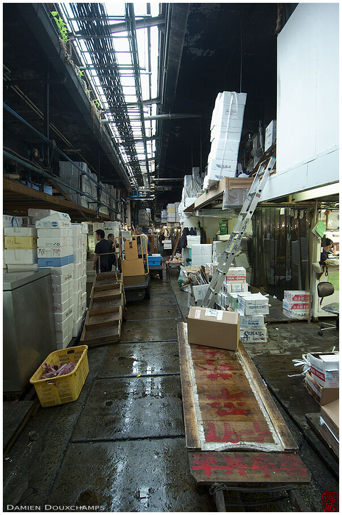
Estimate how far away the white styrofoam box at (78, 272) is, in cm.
506.6
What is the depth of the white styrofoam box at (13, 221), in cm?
437.5
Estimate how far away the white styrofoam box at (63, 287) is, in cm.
413.7
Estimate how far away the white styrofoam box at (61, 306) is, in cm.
416.8
